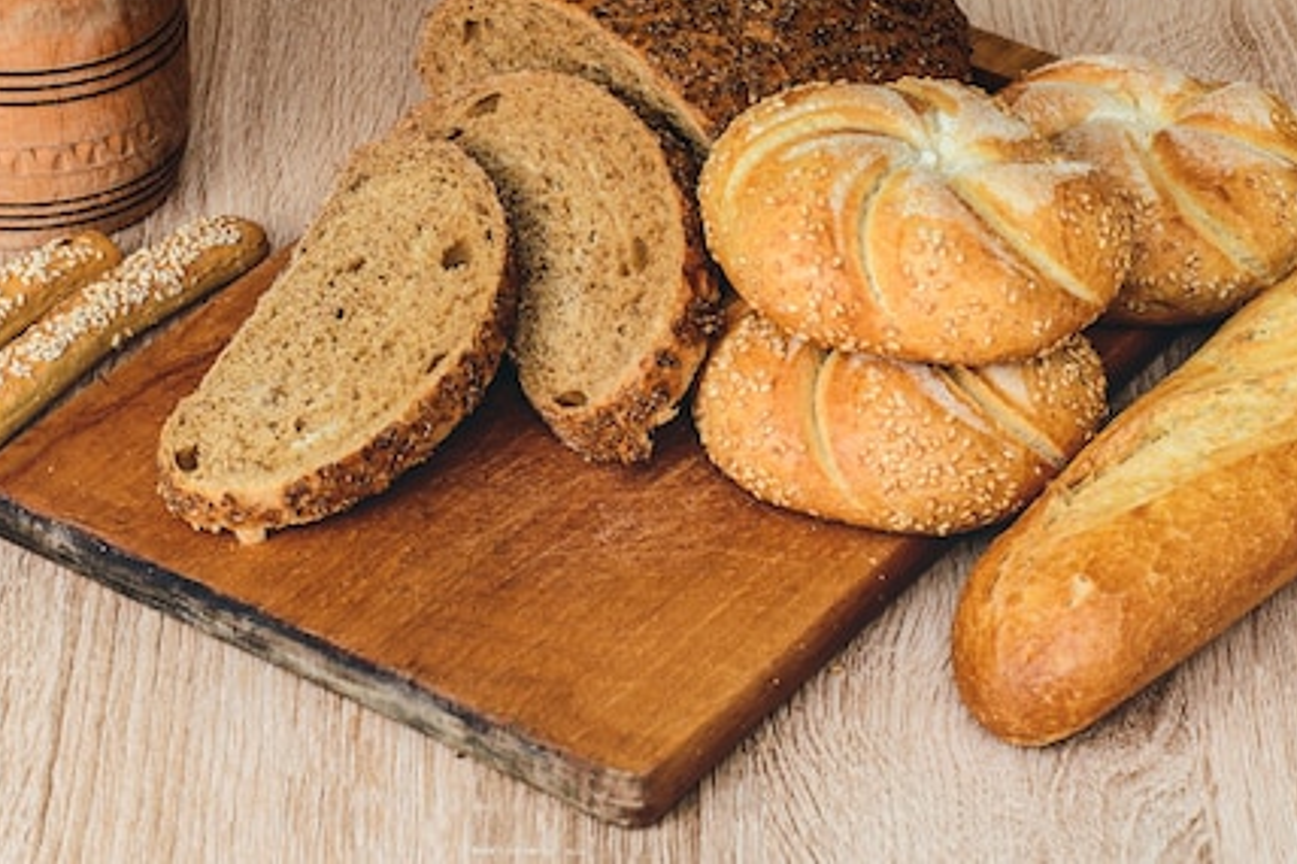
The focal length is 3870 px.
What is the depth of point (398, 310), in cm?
99.3
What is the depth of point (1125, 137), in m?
1.035
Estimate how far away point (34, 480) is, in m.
0.982
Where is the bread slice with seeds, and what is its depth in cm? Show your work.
Location: (353, 347)
Opposite edges: (210, 529), (483, 171)
Apparent size = sqrt((483 - 210)^2 + (529 - 171)^2) = 450 px
Real size: about 11.5 cm
Depth = focal length * real size / apparent size = 3870 * 11.5 / 450 = 98.9 cm
